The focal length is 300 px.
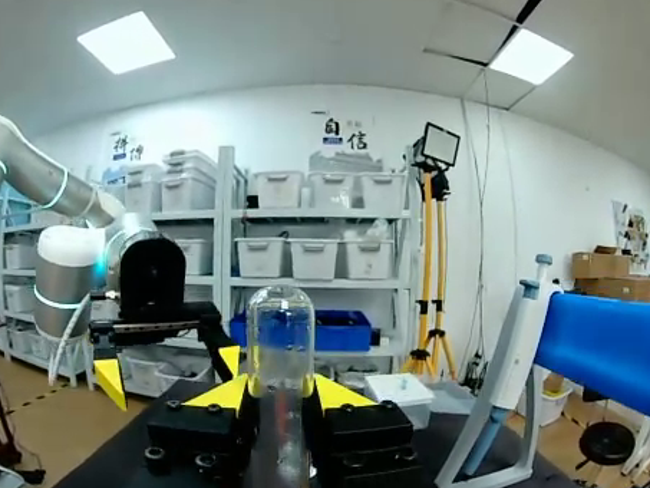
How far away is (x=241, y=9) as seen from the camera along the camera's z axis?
4.835ft

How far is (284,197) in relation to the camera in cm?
180.4

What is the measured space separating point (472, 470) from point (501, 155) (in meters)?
2.95

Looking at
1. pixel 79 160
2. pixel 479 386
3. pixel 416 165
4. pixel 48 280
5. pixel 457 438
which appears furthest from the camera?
pixel 79 160

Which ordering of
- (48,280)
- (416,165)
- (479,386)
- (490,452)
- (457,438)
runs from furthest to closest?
(479,386), (416,165), (457,438), (490,452), (48,280)

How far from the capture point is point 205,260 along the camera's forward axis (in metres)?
1.88

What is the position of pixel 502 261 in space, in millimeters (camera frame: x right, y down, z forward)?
(1612, 126, 2387)

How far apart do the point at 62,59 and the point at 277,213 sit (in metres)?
2.25

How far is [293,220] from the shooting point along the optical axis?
7.008ft

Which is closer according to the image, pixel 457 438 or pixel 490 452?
pixel 490 452

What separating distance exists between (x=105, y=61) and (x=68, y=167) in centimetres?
142.9

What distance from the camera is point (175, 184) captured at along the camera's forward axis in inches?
70.57

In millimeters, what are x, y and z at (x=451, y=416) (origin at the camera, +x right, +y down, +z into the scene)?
(257, 323, 480)

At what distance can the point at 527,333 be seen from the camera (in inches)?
8.62

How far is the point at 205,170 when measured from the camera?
1.96 meters

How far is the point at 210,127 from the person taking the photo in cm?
238.5

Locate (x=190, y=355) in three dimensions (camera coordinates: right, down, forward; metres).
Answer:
(-0.991, 0.825, 1.982)

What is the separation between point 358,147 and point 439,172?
2.651 feet

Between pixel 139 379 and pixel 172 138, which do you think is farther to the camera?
pixel 172 138

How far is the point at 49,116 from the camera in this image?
2.07 metres

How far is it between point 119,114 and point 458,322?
12.356 feet

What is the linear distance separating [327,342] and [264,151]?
62.34 inches

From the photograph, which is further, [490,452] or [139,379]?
[139,379]
